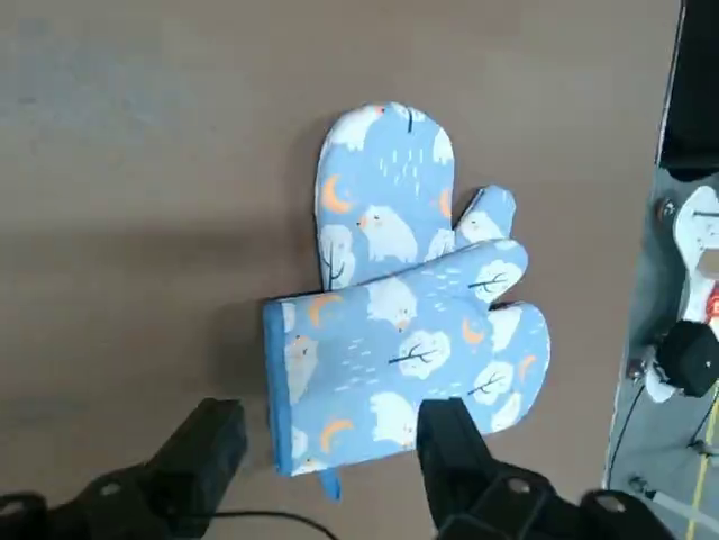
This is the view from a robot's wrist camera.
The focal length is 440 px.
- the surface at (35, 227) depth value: 0.234 metres.
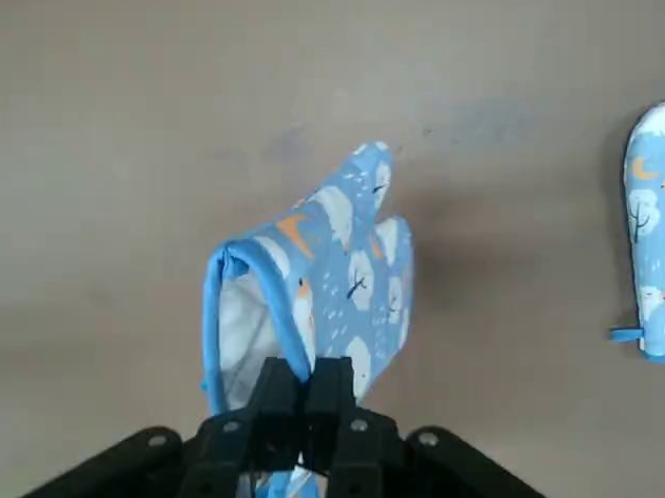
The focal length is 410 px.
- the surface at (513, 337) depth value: 0.461 metres.
